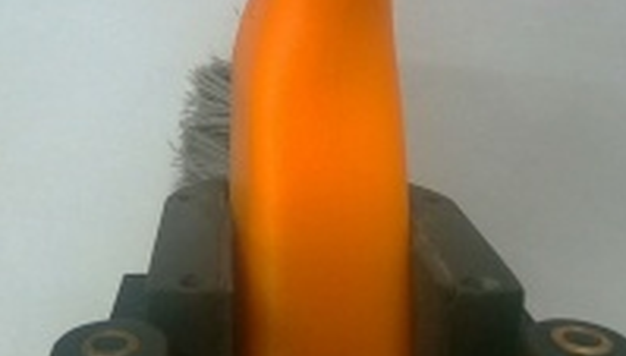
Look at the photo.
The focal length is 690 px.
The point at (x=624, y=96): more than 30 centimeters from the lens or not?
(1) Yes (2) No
(2) No
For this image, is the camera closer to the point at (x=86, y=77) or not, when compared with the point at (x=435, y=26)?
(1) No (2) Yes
(1) No
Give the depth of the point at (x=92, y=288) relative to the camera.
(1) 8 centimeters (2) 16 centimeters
(2) 16 centimeters
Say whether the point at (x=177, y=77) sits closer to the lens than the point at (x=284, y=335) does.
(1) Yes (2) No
(2) No
